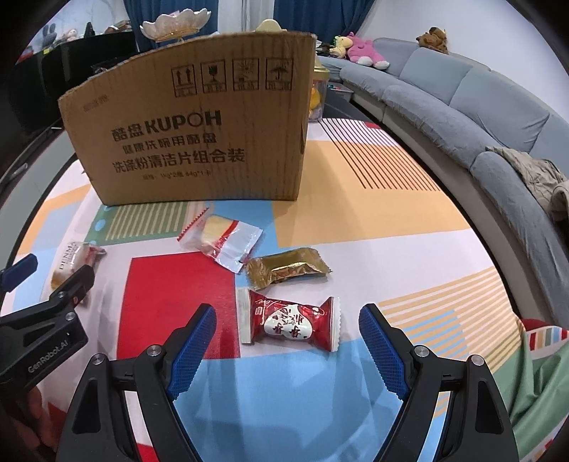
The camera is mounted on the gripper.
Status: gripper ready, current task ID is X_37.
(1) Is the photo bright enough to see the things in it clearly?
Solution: Yes, the scene is brightly lit and easy to see.
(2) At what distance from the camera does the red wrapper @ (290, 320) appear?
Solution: That's 12.0 cm.
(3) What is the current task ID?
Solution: The current task ID is X_37.
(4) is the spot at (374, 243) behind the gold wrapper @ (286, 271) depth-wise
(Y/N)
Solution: Y
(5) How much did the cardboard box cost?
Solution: Can't tell from the photo.
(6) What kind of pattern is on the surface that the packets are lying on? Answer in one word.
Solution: Patchwork
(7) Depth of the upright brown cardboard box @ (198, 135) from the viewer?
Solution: Estimated at 14.3 cm.
